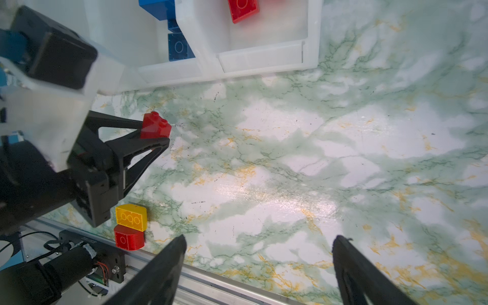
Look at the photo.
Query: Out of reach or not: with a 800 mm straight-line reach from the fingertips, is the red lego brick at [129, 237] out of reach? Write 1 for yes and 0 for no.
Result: 0
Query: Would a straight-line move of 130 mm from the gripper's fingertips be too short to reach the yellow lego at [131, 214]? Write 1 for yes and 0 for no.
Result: 1
